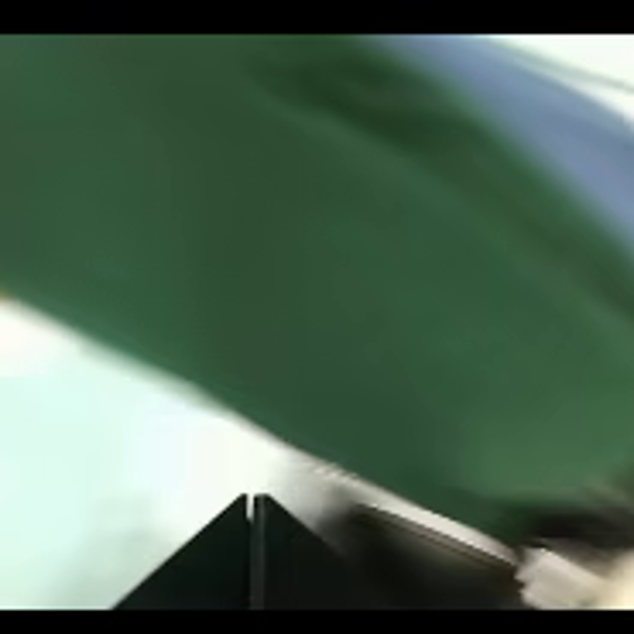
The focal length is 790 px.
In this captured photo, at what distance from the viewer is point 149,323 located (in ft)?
1.32

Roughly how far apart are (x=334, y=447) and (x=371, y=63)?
20.1cm

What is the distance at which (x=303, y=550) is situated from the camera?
0.15 metres

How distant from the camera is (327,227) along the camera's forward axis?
391 mm

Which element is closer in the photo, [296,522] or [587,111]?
[296,522]

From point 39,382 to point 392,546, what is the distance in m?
0.23

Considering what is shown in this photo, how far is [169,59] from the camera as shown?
0.35m

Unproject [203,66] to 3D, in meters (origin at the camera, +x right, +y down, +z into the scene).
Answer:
(-0.051, -0.113, 0.358)

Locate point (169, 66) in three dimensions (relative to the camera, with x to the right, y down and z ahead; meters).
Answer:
(-0.066, -0.112, 0.356)

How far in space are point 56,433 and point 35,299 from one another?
9.0 centimetres

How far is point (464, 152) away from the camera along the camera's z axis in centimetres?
38.6

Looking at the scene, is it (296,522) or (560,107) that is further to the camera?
(560,107)

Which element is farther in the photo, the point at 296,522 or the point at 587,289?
the point at 587,289

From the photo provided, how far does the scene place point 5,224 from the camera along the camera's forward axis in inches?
14.78

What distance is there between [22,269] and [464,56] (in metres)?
0.23

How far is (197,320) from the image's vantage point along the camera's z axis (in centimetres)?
40.3

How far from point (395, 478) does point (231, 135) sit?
0.21m

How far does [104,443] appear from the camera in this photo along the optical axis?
44.5 centimetres

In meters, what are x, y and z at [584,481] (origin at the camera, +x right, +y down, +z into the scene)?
(0.148, 0.092, 0.447)

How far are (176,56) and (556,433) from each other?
0.915ft

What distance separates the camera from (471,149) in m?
0.39
